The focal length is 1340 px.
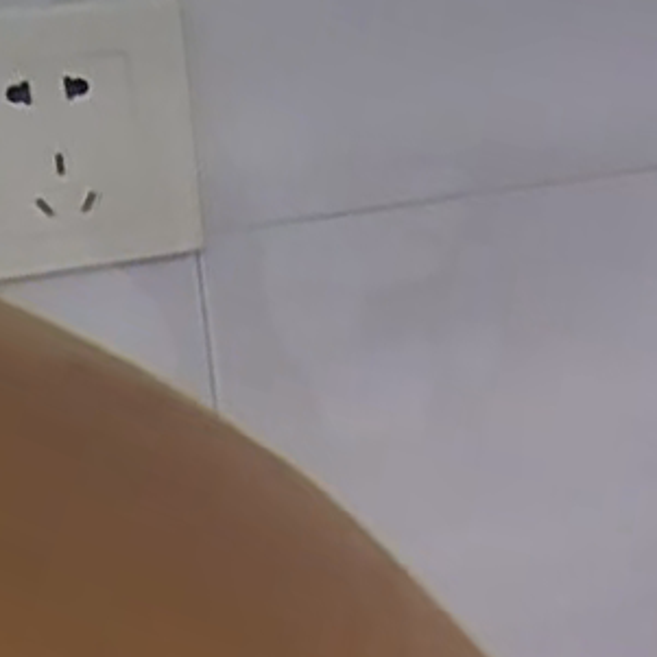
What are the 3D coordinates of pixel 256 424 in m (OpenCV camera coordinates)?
(-0.028, 0.037, 0.519)

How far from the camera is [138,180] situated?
0.434 m

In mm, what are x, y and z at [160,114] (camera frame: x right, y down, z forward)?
(-52, -67, 426)

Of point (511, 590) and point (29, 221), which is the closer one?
point (29, 221)

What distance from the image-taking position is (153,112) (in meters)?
0.425

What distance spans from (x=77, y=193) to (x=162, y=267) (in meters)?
0.040

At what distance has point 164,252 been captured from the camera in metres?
0.450

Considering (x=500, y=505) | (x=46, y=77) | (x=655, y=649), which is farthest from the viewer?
(x=655, y=649)

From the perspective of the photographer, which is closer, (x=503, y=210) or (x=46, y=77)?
(x=46, y=77)

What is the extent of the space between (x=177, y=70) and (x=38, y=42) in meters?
0.042

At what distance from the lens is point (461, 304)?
522mm

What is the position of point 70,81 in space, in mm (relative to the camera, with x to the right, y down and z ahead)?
(-78, -74, 415)

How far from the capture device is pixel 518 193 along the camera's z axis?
489 millimetres

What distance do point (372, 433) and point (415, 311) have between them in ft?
0.201

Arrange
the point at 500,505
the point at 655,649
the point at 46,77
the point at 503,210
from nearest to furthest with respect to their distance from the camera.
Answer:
the point at 46,77 < the point at 503,210 < the point at 500,505 < the point at 655,649

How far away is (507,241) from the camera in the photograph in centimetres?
50.7

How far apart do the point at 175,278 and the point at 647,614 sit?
0.319 metres

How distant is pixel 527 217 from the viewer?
499 millimetres

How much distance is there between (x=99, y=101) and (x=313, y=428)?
165 mm

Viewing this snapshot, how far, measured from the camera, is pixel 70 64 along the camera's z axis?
413 mm

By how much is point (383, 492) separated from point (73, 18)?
9.58 inches

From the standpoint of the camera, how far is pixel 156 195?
0.439 metres
